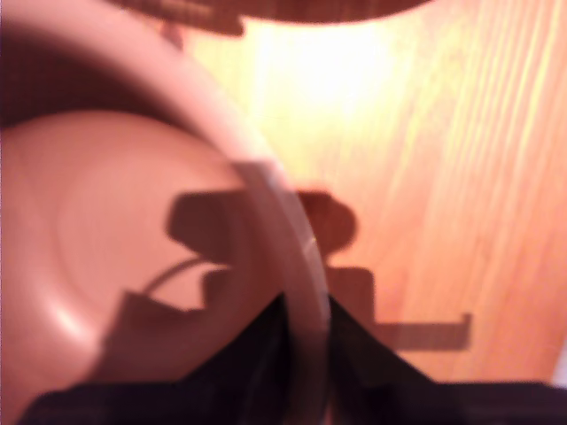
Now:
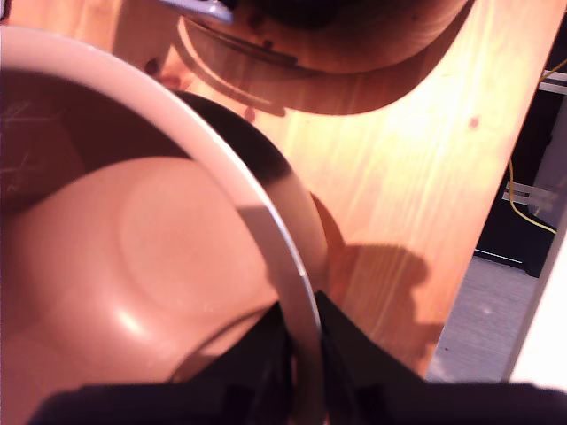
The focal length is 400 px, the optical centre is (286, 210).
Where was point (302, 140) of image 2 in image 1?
[284, 79]
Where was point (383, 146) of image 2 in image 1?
[438, 75]
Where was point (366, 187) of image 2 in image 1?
[413, 154]
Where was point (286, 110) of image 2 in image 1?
[245, 22]
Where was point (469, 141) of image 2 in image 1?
out of view
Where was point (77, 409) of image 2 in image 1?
on the gripper
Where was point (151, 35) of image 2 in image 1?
out of view
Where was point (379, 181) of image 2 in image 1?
[436, 140]
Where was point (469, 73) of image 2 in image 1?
out of view
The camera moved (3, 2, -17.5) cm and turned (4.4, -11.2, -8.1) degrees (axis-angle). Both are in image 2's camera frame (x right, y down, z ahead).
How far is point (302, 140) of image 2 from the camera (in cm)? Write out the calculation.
Match in image 1: (284, 79)
Lens distortion: small
Without the rotation = (284, 79) rotated by (-4.4, 11.2, 8.1) degrees = (379, 116)
Parallax in x = 379 - 302 = 77 px
Pixels from centre = 379 - 286 = 93 px
Depth = (focal length * move right - pixels from centre * move ahead) / parallax = (400 * 3 - 93 * (-17.5)) / 77 = (1200 - (-1627.5)) / 77 = 2827.5 / 77 = 36.7 cm
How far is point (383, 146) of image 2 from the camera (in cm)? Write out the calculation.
Match in image 1: (438, 75)
Lens distortion: small
Without the rotation = (438, 75) rotated by (-4.4, 11.2, 8.1) degrees = (549, 126)
Parallax in x = 549 - 383 = 166 px
Pixels from centre = 549 - 286 = 263 px
Depth = (focal length * move right - pixels from centre * move ahead) / parallax = (400 * 3 - 263 * (-17.5)) / 166 = (1200 - (-4602.5)) / 166 = 5802.5 / 166 = 35.0 cm
